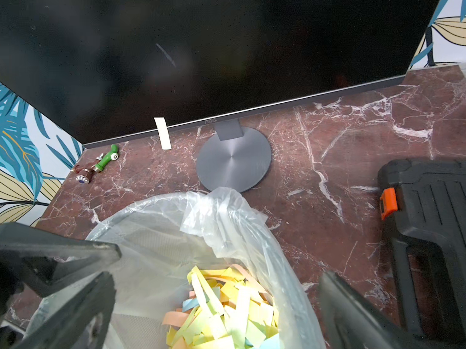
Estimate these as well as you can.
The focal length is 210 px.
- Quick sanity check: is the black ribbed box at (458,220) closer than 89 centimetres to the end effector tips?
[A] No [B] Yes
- B
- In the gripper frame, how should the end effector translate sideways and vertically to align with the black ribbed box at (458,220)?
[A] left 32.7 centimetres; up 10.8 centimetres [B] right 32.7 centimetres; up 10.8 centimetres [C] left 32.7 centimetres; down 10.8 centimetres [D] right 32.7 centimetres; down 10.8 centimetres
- D
